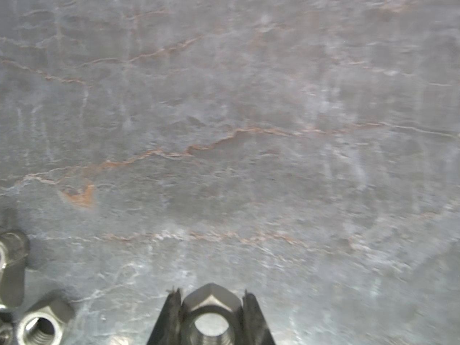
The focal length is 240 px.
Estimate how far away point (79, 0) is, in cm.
14.5
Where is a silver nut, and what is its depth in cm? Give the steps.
Position in the image: (43, 326)
Edges: (25, 314), (62, 339)
Size in pixels = sqrt((62 - 25)^2 + (339 - 314)^2) = 45 px
Actual size ≈ 2.4 cm
Depth = focal length * actual size / size in pixels = 240 * 2.4 / 45 = 12.8 cm
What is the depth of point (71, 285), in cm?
14.3
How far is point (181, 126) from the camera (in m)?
0.147
